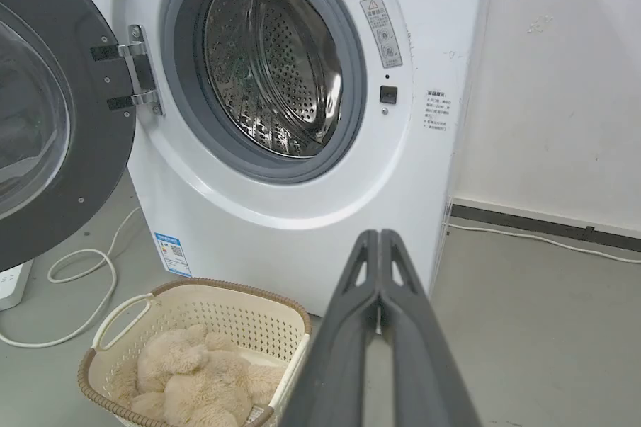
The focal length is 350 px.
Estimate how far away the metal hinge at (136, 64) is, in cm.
52.7
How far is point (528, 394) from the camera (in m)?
0.62
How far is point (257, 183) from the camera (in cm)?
60.6
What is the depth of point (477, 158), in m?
0.99
